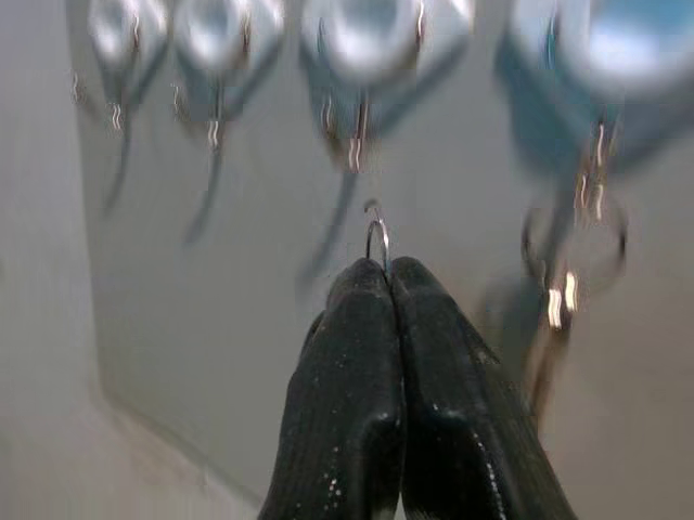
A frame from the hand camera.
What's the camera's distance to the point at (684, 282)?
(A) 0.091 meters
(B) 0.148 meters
A

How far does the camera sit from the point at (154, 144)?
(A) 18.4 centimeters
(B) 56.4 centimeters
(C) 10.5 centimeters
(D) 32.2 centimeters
A

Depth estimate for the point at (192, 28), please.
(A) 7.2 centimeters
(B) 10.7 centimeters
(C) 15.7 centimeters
C

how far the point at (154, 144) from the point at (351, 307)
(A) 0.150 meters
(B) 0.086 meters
A

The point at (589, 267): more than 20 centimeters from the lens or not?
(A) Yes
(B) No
B

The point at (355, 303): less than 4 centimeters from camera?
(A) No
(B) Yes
A

